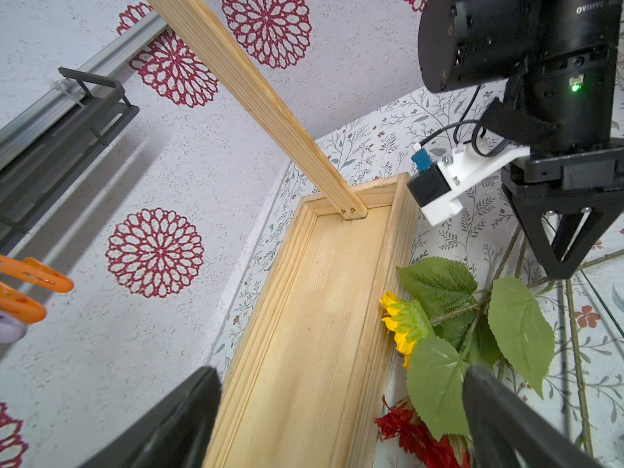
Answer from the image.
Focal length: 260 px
To get the green leaf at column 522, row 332 centred in the shot as soon as possible, should the camera turn left or right?
a) left
b) right
b) right
When listing objects in order starting from the image's left edge, does the green leaf come after or before the gripper?
a) after
b) before
a) after
